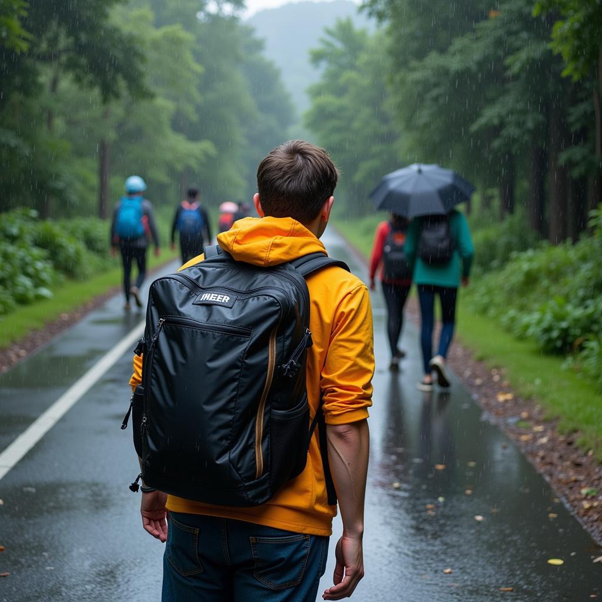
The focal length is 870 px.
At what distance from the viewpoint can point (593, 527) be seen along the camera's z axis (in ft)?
16.2

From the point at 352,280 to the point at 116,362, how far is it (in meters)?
7.98

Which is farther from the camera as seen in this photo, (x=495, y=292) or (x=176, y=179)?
(x=176, y=179)

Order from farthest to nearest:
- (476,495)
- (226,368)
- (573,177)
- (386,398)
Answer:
(573,177), (386,398), (476,495), (226,368)

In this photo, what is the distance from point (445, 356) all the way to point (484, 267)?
1206cm

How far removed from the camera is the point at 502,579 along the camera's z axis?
420 centimetres

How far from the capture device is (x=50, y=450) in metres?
6.33

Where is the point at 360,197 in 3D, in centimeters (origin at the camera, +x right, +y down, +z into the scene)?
(476, -831, 6994)

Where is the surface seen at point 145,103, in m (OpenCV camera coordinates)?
(-6.64, -8.42, 37.06)

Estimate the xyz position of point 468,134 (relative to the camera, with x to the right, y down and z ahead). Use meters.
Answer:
(4.36, -4.34, 22.64)

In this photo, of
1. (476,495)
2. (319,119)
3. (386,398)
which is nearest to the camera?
(476,495)

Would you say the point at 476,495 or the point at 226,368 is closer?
the point at 226,368

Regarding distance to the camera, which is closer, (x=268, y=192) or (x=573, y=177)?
(x=268, y=192)

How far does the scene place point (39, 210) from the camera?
2816 cm

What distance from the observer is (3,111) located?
69.5ft

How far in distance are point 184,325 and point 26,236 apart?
17.5 metres

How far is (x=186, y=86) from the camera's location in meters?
41.4

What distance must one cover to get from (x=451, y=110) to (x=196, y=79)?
80.7 ft

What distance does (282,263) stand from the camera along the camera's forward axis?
2.30 m

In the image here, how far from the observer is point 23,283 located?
588 inches

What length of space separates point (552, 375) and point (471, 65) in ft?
41.4

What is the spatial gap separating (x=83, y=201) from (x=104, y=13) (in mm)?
13181

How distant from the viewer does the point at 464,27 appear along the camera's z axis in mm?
22984
